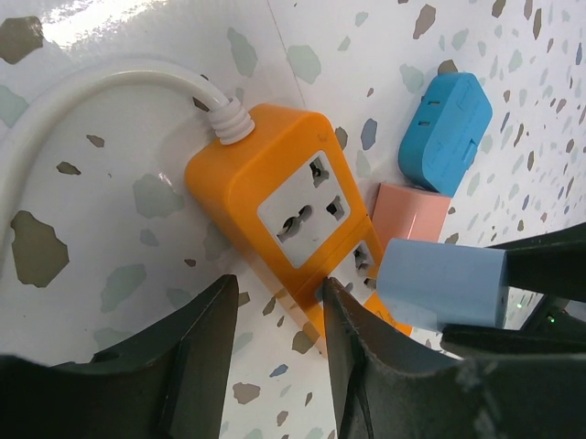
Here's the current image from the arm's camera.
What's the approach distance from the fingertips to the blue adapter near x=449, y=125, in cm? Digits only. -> 9.0
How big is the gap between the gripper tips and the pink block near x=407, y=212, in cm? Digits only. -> 8.1
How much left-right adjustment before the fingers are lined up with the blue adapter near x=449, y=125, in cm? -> 9.2 to the right
